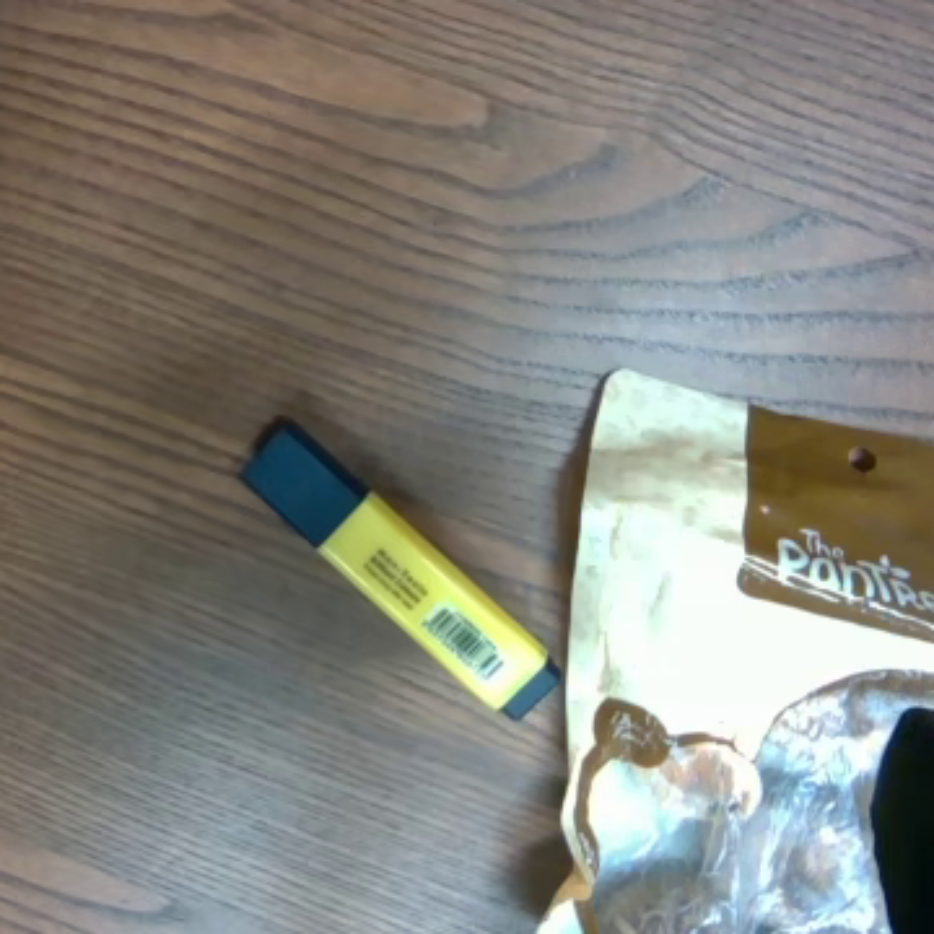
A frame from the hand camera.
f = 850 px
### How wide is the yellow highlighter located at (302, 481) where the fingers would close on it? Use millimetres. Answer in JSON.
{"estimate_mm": 24}

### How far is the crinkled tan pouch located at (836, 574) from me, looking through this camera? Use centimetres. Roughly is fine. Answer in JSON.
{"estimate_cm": 23}

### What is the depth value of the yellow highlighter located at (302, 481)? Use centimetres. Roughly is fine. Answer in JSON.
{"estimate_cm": 25}

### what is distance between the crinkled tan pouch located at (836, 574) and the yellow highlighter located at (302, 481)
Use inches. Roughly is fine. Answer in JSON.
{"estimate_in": 6}

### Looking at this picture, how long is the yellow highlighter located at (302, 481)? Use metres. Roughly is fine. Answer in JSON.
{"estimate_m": 0.12}

